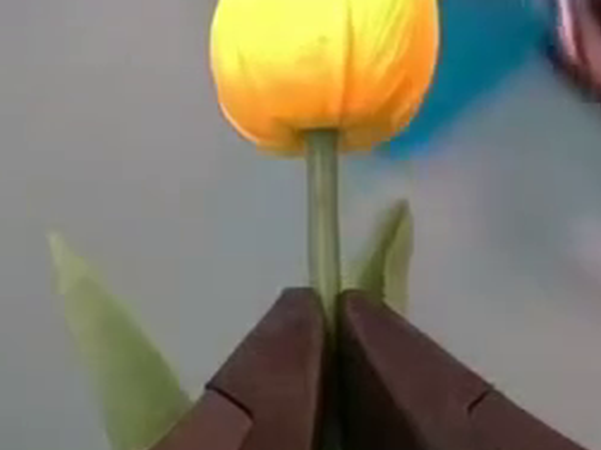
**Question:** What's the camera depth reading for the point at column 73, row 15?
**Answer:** 23.2cm

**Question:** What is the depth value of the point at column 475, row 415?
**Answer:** 7.1cm

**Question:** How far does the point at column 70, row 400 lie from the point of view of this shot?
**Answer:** 16.8cm

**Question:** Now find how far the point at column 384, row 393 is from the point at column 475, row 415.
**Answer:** 1.0cm

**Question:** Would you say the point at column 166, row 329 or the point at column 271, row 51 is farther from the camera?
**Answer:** The point at column 166, row 329

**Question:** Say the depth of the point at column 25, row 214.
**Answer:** 18.6cm

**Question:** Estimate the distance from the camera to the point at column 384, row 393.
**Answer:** 7.8cm

